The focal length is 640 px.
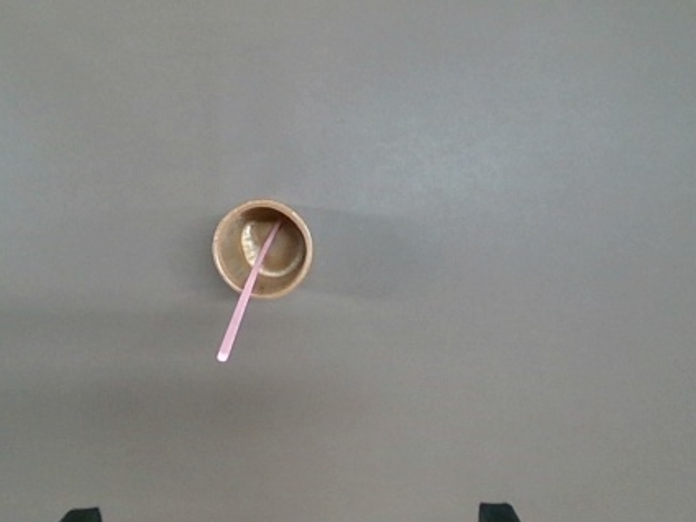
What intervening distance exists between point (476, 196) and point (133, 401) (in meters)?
0.410

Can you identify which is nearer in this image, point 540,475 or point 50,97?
point 50,97

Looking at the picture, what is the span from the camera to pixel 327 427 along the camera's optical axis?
657mm

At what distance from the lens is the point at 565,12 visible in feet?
2.067

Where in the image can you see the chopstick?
[237, 319]

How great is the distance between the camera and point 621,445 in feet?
2.182

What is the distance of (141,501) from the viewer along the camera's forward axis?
65.9 cm

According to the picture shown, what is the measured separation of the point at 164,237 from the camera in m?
0.638

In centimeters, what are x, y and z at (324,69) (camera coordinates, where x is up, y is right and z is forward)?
(18.7, -2.4, 62.9)

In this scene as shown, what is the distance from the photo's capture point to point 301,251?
623 mm

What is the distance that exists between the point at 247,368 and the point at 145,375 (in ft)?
0.348

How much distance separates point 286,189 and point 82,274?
0.739ft

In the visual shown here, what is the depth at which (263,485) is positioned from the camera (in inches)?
26.02

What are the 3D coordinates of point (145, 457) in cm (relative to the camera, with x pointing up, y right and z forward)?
(-20.7, -21.4, 65.6)

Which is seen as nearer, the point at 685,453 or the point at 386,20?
the point at 386,20

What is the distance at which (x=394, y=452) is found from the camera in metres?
0.660

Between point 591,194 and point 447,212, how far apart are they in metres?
0.146
